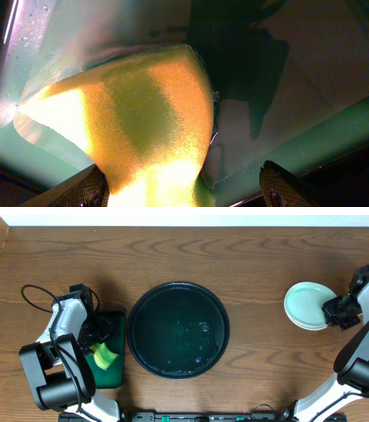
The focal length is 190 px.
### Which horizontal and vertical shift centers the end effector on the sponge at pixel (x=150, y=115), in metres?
left by 0.013 and up by 0.034

